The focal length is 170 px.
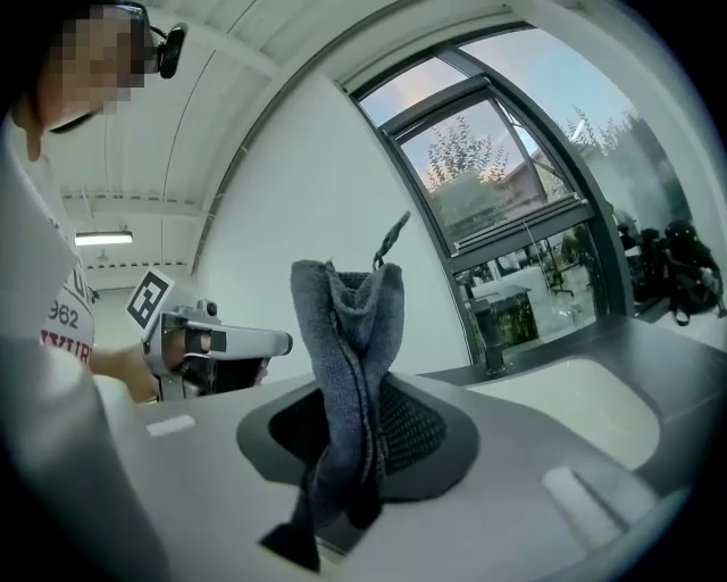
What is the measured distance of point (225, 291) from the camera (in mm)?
1554

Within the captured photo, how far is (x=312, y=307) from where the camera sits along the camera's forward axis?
7.8 centimetres

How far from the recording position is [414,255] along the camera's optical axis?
532 millimetres

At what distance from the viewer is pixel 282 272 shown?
36.52 inches

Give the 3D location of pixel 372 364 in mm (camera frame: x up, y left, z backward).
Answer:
(-40, -6, -83)

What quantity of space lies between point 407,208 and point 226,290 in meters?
1.85

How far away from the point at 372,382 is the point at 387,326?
0.099 ft

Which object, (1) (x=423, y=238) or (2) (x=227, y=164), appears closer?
(1) (x=423, y=238)

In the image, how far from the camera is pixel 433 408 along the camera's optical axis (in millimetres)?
55

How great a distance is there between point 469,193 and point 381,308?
90.1cm

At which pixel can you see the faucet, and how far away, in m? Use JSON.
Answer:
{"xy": [491, 335], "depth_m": 0.333}

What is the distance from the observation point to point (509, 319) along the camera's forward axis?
70.6cm

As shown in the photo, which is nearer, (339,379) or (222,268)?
(339,379)

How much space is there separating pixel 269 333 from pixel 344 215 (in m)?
0.62

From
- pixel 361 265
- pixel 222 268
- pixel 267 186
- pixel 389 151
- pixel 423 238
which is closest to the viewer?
pixel 423 238

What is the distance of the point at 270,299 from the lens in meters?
1.02

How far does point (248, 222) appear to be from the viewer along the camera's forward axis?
1.17 metres

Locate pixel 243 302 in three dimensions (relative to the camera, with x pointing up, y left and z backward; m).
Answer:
(-0.138, 0.971, -1.280)
